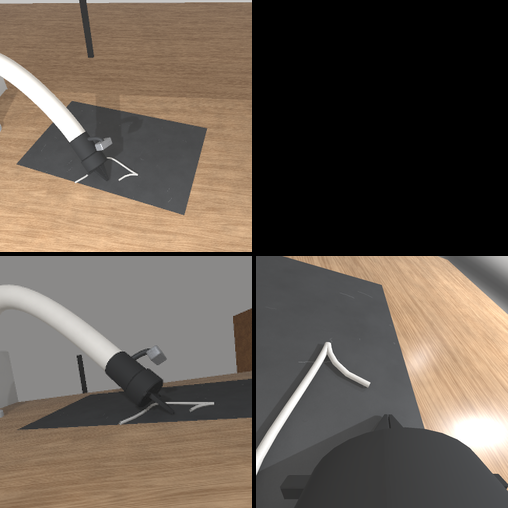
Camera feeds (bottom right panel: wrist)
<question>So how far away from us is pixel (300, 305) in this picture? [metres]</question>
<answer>In camera coordinates, pixel (300, 305) has a depth of 0.16 metres.</answer>
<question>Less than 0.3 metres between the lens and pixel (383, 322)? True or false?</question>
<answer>true</answer>
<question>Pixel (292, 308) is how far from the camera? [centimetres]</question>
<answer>The depth of pixel (292, 308) is 15 centimetres.</answer>
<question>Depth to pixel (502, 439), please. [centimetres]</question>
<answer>The estimated depth of pixel (502, 439) from the camera is 16 centimetres.</answer>
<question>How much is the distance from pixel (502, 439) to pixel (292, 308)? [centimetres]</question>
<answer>The distance from pixel (502, 439) to pixel (292, 308) is 32 centimetres.</answer>
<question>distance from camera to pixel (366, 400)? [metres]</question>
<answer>Pixel (366, 400) sits 0.12 metres from the camera.</answer>
